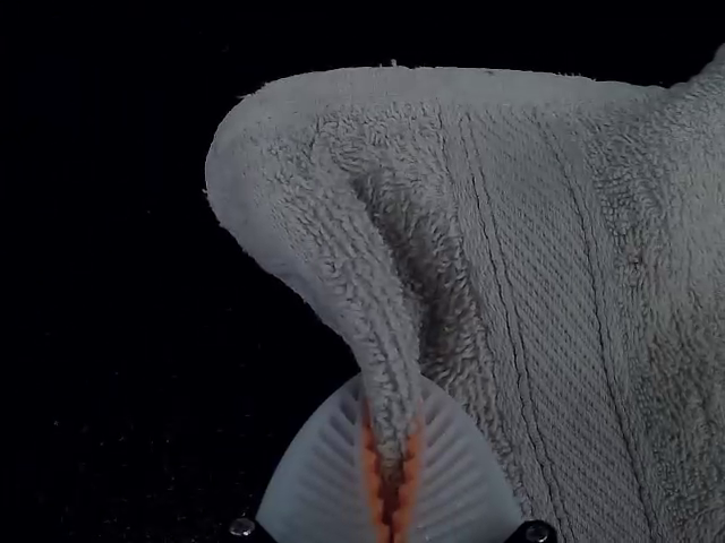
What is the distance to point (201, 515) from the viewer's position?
104 mm

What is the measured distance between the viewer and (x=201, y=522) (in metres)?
0.103
